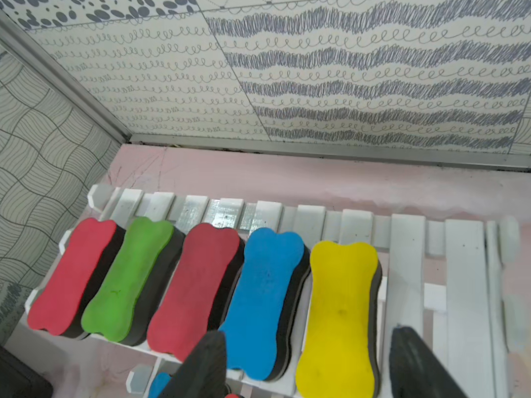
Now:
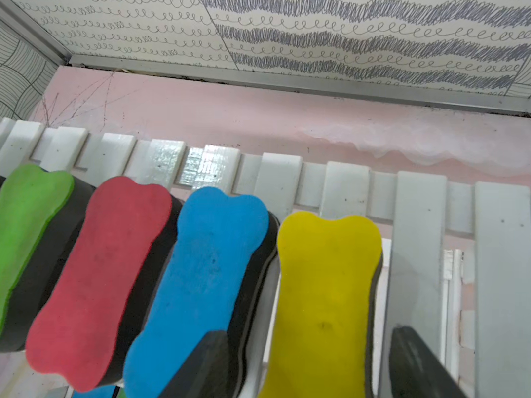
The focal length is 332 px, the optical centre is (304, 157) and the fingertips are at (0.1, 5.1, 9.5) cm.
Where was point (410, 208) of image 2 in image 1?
[401, 239]
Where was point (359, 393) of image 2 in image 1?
[365, 352]
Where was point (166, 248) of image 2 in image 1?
[236, 269]
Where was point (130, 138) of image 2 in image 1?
[204, 198]
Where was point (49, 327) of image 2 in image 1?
[162, 322]
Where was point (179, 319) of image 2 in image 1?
[247, 312]
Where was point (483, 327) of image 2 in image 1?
[451, 319]
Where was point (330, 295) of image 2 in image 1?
[344, 292]
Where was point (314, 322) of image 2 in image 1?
[335, 310]
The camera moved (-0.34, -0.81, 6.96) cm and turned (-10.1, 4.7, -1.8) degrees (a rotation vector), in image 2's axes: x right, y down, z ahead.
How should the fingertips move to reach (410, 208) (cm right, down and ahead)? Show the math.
Match in image 1: (401, 239)
Lens distortion: small
Without the rotation = (401, 239) rotated by (10.1, -4.7, 1.8) degrees = (368, 180)
Shift in x = 368 - 410 = -42 px
Pixels from centre = 368 - 304 = 64 px
Depth = (focal length * move right - pixels from centre * move ahead) / shift = (332 * (-0.34) - 64 * 6.96) / (-42) = (-112.88 - 445.44) / (-42) = -558.32 / (-42) = 13.3 cm
Right of the camera ≈ 4.3 cm
Down from the camera ≈ 1.9 cm
From the fingertips = (right, down, depth) - fingertips = (4.3, 1.9, 13.3) - (0.1, 5.1, 9.5) = (4.2, -3.2, 3.8) cm
Is that point where the fingertips would close? no
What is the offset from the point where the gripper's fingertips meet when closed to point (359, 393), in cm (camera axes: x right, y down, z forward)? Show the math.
Match in image 1: (365, 352)
Lens distortion: small
Without the rotation = (365, 352) rotated by (10.1, -4.7, 1.8) degrees = (329, 280)
Shift in y = 280 - 393 = -113 px
Pixels from centre = 280 - 157 = 123 px
Depth = (focal length * move down - pixels from centre * move ahead) / shift = (332 * (-0.81) - 123 * 6.96) / (-113) = (-268.92 - 856.08) / (-113) = -1125 / (-113) = 10.0 cm
Right of the camera ≈ 1.6 cm
Down from the camera ≈ 6.7 cm
From the fingertips = (right, down, depth) - fingertips = (1.6, 6.7, 10.0) - (0.1, 5.1, 9.5) = (1.5, 1.6, 0.5) cm
Is that point where the fingertips would close? maybe
